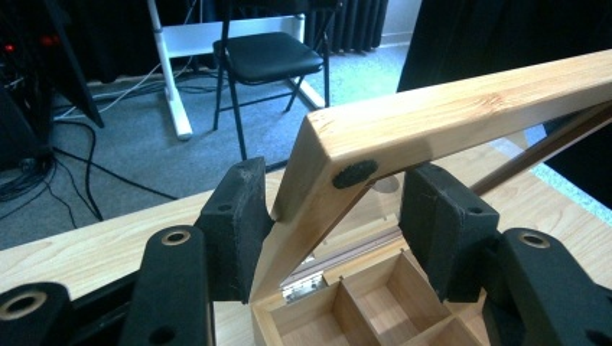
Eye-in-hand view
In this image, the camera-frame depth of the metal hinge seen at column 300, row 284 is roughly 0.27 metres.
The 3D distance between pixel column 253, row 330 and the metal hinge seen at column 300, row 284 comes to 0.08 metres.
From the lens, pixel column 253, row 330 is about 0.31 metres away.
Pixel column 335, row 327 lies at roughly 0.31 metres from the camera.
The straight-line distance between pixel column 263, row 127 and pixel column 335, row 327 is 1.35 metres.
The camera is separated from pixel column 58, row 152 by 1.36 metres.
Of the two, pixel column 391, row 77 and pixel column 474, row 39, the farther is pixel column 391, row 77.
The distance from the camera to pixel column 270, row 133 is 1.54 metres.
